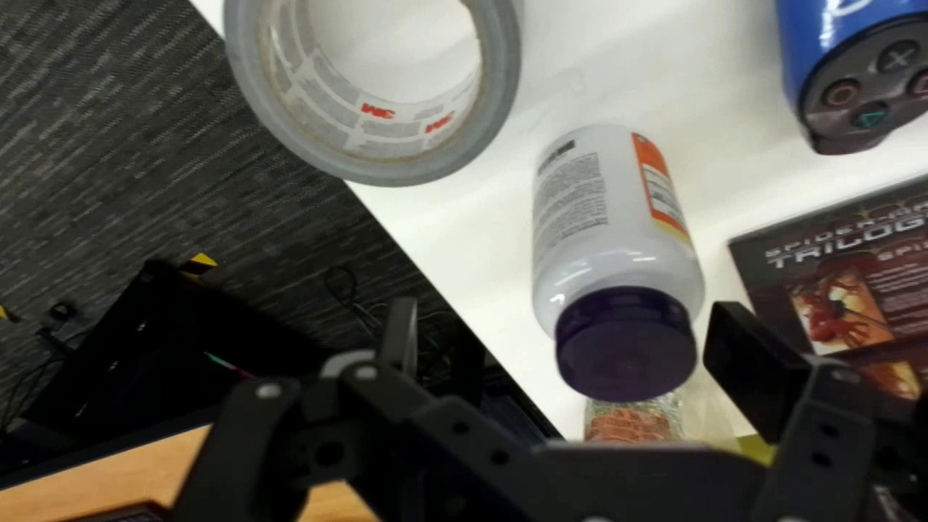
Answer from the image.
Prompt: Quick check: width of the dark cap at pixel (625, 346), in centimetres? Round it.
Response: Around 4 cm, I'd say.

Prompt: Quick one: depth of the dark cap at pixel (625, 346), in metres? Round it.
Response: 0.17 m, roughly.

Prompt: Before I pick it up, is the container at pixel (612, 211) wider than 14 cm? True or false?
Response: False.

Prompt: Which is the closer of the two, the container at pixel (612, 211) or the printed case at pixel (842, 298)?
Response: The container is nearer the lens.

